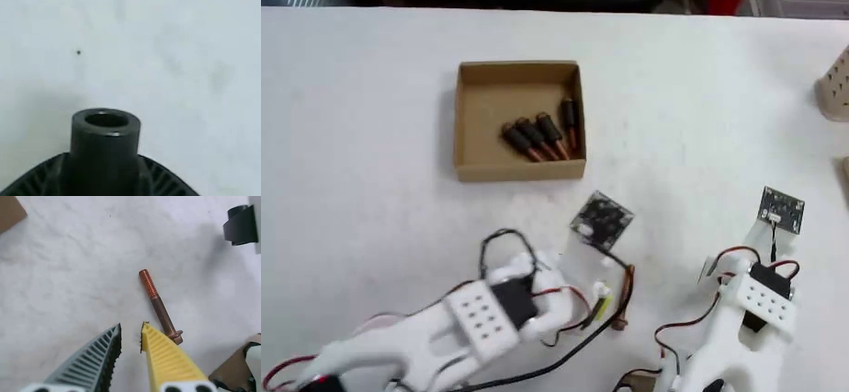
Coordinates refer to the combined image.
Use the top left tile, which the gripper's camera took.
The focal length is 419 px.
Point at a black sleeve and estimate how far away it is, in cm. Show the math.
Pixel: (104, 166)
Endpoints: (62, 181), (139, 175)
Apparent span = √((139 − 62)² + (181 − 175)²) = 77 px
True span ≈ 2.2 cm
Distance = focal length × true span ÷ apparent span = 419 × 2.2 ÷ 77 = 12.0 cm
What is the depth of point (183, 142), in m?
0.141
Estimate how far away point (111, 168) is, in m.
0.113
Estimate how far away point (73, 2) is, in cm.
13.3
